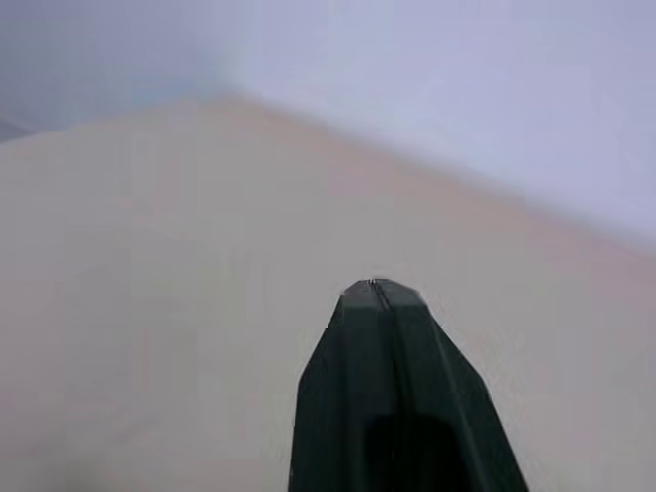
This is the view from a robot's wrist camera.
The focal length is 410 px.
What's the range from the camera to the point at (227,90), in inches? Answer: About 34.4 in.
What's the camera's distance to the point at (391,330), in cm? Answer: About 7.1 cm.
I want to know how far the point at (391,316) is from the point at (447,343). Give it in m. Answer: About 0.011 m.
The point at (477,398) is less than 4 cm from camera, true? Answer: Nope.
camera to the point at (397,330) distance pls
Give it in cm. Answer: About 7.1 cm.
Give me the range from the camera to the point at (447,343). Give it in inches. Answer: About 2.8 in.
